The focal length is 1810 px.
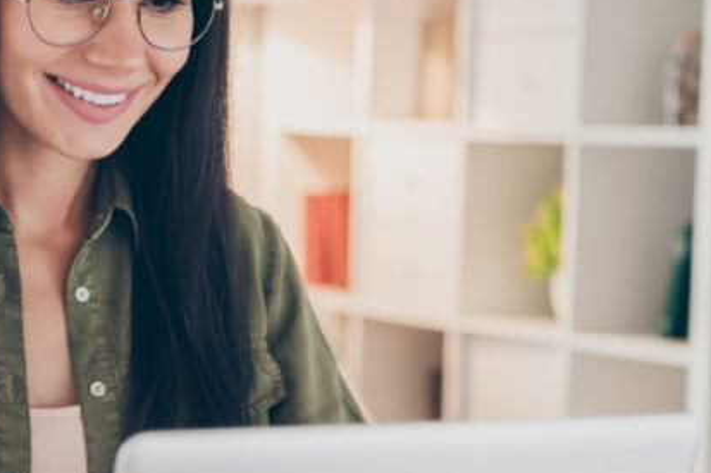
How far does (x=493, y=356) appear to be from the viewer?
3.58 meters

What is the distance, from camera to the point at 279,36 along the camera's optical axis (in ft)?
14.1

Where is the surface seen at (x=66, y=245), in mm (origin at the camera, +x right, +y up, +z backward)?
(-238, -7, -1478)

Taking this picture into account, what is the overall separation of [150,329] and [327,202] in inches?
102

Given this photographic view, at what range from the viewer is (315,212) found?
160 inches

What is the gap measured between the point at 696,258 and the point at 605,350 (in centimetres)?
30

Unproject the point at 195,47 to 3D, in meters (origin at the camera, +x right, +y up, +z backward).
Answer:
(-0.13, 0.16, -1.51)

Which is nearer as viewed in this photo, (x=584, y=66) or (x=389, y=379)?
(x=584, y=66)

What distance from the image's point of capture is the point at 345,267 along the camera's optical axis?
4.06m

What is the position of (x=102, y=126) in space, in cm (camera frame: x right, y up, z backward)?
(-20, 9, -140)

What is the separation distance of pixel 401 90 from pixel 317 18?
405 mm

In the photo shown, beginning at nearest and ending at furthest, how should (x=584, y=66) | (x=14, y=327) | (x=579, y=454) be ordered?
(x=579, y=454) → (x=14, y=327) → (x=584, y=66)

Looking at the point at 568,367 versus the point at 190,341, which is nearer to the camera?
the point at 190,341

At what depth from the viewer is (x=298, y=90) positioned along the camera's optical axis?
422cm

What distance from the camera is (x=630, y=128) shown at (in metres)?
3.23

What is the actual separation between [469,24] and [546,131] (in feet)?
1.18

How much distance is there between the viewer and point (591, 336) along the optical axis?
330 centimetres

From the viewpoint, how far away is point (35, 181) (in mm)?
1456

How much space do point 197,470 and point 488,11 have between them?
2841 mm

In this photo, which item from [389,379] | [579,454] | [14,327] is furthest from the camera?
[389,379]

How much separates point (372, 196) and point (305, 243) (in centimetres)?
33

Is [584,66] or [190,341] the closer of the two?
[190,341]

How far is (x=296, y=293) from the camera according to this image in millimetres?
1574
